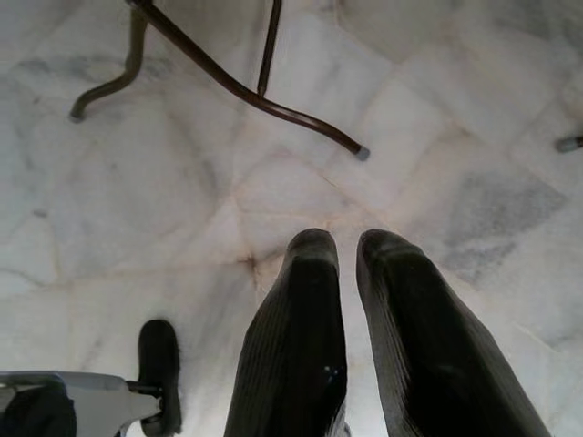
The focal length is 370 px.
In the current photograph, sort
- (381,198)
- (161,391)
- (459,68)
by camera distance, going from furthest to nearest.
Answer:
(459,68)
(381,198)
(161,391)

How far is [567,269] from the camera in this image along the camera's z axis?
651 millimetres

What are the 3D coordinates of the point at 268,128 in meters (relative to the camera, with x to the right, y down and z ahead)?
(-0.050, -0.184, 0.775)

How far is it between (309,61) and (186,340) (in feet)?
2.106

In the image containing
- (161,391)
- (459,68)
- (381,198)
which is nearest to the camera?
(161,391)

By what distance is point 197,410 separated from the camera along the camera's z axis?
640 mm

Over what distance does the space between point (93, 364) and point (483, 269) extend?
740 mm

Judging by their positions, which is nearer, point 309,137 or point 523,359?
point 523,359

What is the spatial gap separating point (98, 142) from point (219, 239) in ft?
1.255

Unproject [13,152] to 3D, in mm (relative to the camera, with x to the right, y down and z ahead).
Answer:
(-647, -147, 844)

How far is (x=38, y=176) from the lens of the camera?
818 millimetres

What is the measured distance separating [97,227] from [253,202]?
1.078 feet

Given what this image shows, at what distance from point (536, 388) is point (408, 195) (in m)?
0.388

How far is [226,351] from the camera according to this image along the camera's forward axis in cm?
65.8

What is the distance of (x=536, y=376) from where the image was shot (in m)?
0.613

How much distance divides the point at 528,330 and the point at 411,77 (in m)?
0.555

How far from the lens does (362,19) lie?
0.857 meters

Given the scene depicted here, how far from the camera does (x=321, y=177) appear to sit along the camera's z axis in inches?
28.93

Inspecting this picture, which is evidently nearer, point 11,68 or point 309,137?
point 309,137

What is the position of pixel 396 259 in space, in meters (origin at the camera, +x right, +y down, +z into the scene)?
(0.021, 0.009, 0.075)

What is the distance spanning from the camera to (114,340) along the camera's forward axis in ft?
2.241

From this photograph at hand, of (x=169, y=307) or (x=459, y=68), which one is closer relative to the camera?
(x=169, y=307)

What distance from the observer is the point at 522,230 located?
0.676 meters
